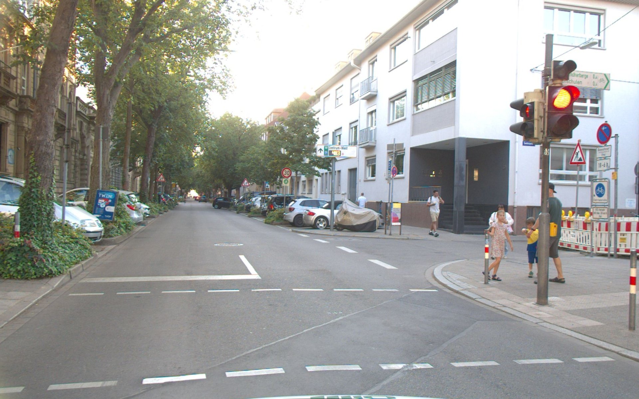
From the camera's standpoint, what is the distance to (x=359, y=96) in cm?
3768

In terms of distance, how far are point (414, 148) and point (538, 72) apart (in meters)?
7.17

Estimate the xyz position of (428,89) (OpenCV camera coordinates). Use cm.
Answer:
(522, -511, 2705)

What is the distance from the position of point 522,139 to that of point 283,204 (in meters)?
26.3

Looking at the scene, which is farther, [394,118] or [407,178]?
[394,118]

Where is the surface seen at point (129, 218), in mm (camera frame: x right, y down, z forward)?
(-6454, 720, 17779)

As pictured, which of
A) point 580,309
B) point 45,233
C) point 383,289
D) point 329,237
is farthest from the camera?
point 329,237

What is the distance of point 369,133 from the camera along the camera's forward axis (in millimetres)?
33969

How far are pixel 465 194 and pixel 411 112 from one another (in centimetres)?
693

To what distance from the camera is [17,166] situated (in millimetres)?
27162

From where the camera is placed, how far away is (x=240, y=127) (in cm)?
6464

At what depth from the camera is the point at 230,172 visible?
6302 centimetres

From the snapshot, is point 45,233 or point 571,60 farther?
point 45,233

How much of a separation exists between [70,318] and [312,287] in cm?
376

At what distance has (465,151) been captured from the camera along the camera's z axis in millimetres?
23502

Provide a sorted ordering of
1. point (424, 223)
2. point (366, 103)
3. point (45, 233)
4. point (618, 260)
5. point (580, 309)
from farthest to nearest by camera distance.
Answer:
point (366, 103), point (424, 223), point (618, 260), point (45, 233), point (580, 309)

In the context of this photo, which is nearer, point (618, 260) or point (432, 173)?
point (618, 260)

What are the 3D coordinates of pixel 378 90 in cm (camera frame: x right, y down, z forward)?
(337, -636, 3394)

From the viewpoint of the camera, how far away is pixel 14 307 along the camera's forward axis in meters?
7.05

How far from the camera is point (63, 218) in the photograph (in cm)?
1194

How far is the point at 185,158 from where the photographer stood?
48580mm

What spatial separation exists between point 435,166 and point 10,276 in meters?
23.3

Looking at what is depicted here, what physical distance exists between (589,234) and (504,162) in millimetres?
8517
